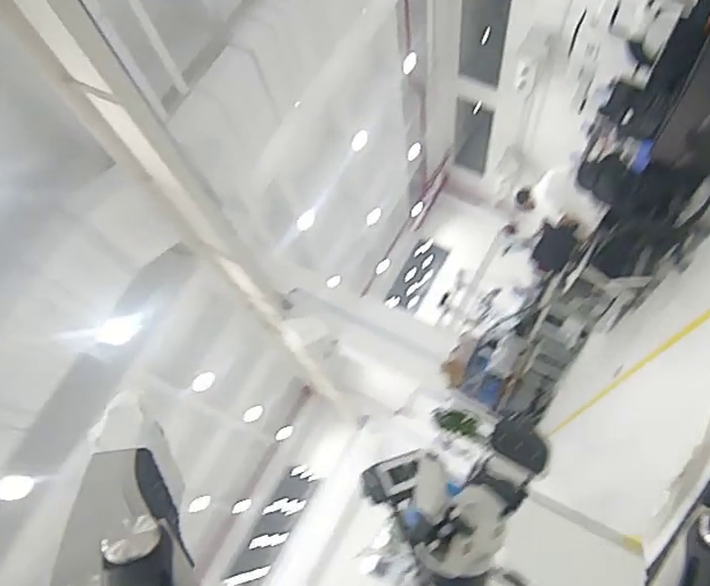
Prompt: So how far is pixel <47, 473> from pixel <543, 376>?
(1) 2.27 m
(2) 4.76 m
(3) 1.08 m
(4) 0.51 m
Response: 2

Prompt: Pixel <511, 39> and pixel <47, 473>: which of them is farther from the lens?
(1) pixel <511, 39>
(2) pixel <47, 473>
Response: 1

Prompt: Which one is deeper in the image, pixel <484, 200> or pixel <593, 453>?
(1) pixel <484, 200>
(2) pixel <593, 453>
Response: 1

